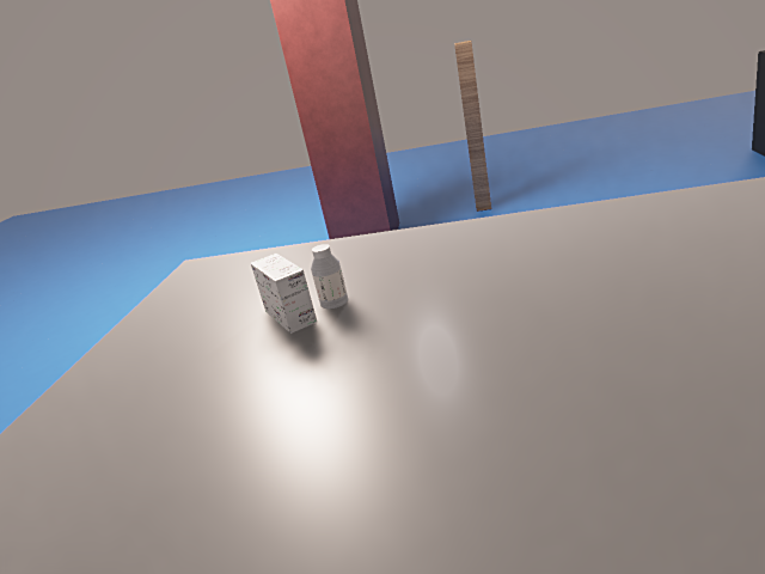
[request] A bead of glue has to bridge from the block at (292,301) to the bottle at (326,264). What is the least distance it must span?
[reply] 28 millimetres
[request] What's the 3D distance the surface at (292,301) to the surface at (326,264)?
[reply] 88 millimetres
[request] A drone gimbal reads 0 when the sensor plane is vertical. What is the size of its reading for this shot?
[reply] 24°
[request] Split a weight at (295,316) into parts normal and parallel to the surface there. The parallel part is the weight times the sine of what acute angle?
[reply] 90°
